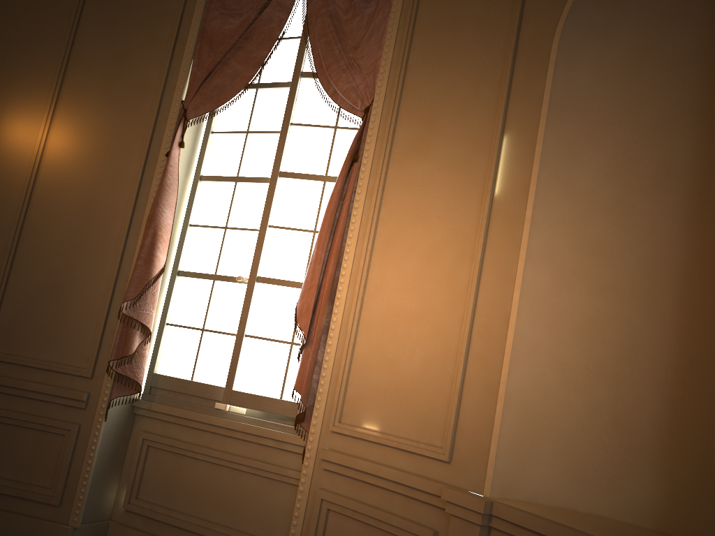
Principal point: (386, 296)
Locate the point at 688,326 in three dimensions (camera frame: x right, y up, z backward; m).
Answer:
(1.10, -0.11, -2.25)

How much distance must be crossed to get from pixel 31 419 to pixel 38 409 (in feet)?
0.22

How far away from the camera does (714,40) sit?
241 cm

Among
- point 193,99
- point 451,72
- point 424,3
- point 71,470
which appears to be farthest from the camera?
point 193,99

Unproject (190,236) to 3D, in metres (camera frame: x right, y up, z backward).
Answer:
(-1.21, 0.37, -3.86)

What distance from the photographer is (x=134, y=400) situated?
3.70m

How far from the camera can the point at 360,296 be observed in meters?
2.95

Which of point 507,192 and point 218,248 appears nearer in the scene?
point 507,192

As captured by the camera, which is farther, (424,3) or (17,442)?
(17,442)

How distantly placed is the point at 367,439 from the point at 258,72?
227cm

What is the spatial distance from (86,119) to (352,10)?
177 cm

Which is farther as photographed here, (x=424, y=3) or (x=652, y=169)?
(x=424, y=3)

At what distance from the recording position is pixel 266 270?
3462mm

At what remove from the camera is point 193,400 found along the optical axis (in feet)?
11.7

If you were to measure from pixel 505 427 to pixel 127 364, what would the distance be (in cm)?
220

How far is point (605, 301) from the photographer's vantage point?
2414 mm

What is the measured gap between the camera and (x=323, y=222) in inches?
122

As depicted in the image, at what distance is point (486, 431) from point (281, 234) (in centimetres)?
174

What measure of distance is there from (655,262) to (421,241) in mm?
986

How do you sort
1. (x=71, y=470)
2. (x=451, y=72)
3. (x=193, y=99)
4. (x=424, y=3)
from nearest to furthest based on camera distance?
1. (x=451, y=72)
2. (x=424, y=3)
3. (x=71, y=470)
4. (x=193, y=99)

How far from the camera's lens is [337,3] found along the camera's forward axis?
3.54 m

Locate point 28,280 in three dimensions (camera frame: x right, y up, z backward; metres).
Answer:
(-2.11, 0.10, -3.66)

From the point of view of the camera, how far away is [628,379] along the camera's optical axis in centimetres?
233
